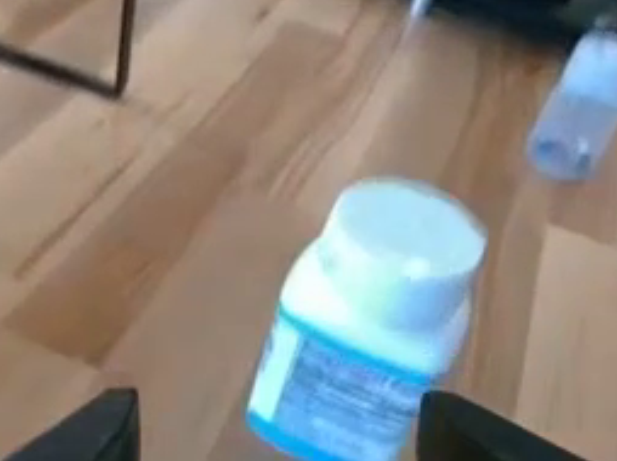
measured distance the ribbed white cap at (x=402, y=241) to the small white bottle at (x=370, y=326) (centimeters): 2
longest extent of the small white bottle (centimeters): 9
the small white bottle span across (centimeters): 5
the ribbed white cap at (x=402, y=241) width estimate (centimeters): 4
